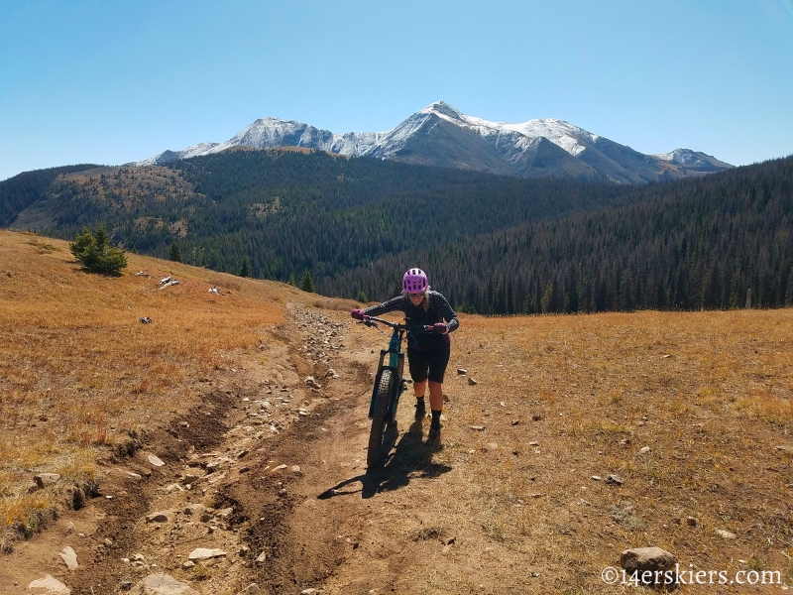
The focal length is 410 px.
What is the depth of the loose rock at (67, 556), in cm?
518.0
